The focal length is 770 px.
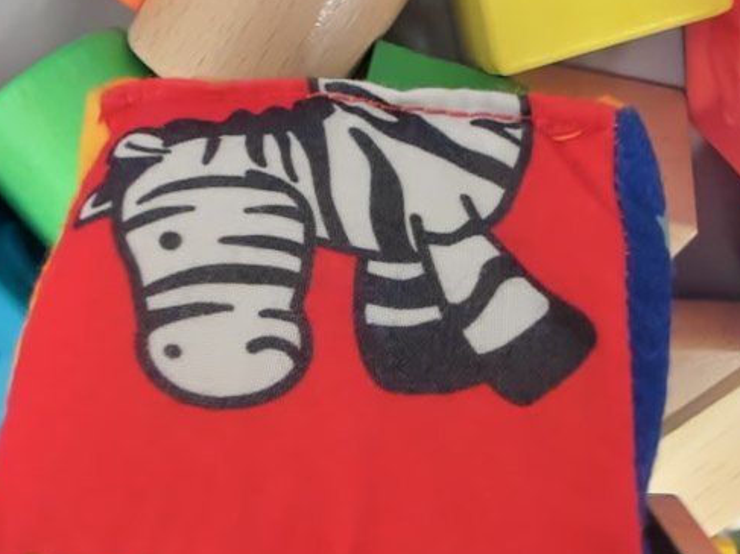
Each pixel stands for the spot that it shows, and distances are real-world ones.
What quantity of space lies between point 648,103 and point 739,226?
0.04 metres

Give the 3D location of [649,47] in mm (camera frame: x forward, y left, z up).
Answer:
(183, -65, 53)

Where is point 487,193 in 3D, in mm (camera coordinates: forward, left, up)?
(115, -17, 12)

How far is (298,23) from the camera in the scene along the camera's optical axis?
0.490ft

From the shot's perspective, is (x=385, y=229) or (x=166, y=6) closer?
(x=385, y=229)

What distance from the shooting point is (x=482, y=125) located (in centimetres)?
12.2

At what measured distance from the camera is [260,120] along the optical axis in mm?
123

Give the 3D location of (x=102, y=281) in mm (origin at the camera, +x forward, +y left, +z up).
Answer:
(109, 38, -1)

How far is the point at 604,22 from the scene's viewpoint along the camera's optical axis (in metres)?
0.14

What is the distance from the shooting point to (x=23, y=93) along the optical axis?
0.14 metres

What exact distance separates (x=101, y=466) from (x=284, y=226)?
4.1cm

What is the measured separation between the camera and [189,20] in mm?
148

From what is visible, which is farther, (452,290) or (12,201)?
(12,201)

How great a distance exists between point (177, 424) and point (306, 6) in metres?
0.09

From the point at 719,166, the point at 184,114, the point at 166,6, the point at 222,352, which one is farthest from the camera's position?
the point at 719,166

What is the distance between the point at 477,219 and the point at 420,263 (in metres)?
0.01

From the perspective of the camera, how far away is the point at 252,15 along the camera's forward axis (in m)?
0.15

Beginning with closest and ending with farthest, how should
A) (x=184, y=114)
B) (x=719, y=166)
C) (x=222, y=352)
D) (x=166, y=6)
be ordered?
(x=222, y=352), (x=184, y=114), (x=166, y=6), (x=719, y=166)

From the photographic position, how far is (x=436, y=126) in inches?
4.78

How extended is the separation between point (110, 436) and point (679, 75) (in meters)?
0.15

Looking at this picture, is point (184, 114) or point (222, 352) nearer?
point (222, 352)

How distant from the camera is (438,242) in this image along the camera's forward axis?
11.2cm
